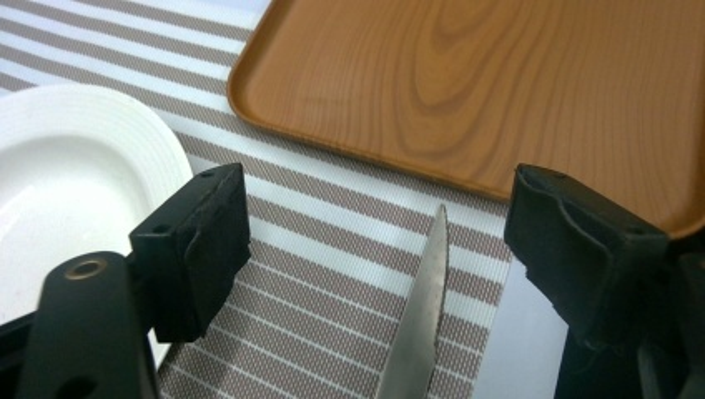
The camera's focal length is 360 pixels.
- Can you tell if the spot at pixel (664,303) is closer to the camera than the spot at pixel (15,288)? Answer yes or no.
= yes
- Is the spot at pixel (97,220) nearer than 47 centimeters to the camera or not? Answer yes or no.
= yes
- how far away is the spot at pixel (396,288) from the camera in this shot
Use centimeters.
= 18.2
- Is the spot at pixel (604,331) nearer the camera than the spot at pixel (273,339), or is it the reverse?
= spot at pixel (604,331)
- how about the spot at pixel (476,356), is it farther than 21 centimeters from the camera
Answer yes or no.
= no
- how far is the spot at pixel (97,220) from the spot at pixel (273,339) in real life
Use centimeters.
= 13.0
